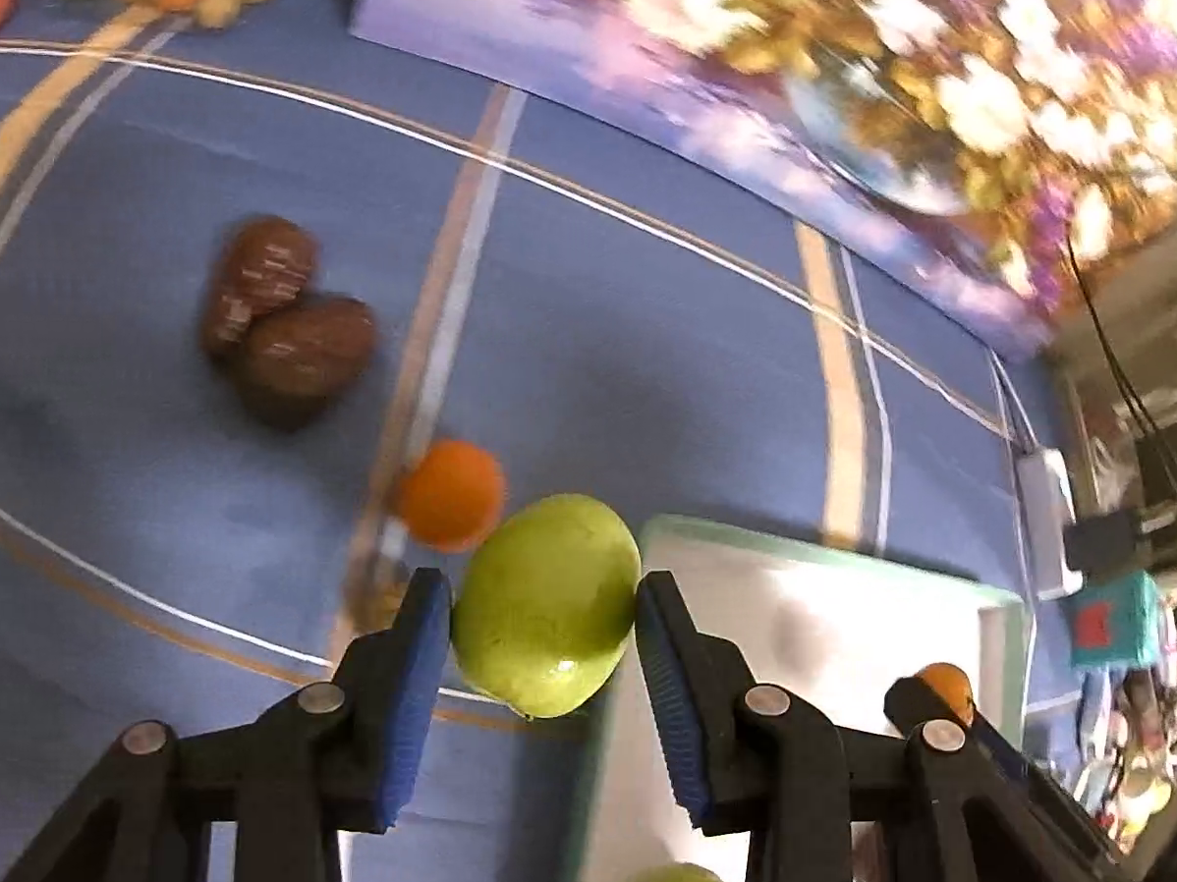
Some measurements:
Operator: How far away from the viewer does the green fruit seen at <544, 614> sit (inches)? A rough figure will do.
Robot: 4in
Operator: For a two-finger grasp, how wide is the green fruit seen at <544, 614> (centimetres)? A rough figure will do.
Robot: 3cm
